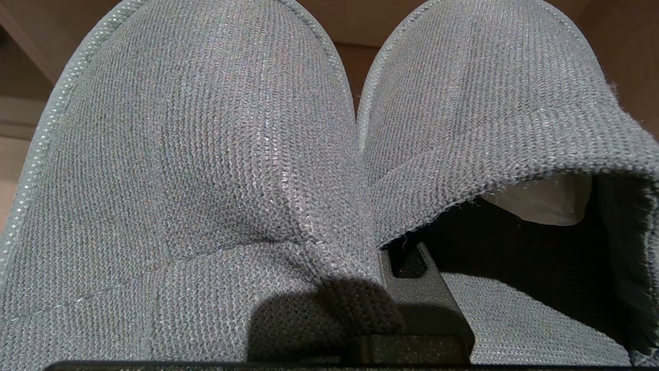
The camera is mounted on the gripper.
Q: How far into the scene is the spot at pixel 18,163, counting from the camera? I need it in cm. A rough figure will do.
A: 81 cm.
Q: i need the depth for the spot at pixel 46,28
I need it in cm. A rough figure will do.
A: 60 cm.
Q: Please tell me the depth of the spot at pixel 51,68 as seen from the camera. I need it in cm. A rough figure will do.
A: 62 cm.
Q: Could you estimate how far the spot at pixel 74,27 is from the camera? I need it in cm. A rough figure will do.
A: 66 cm.
Q: Give the 3D distance separating the spot at pixel 51,68 and the spot at pixel 18,163. I need it in cm. A rough figure will do.
A: 35 cm.
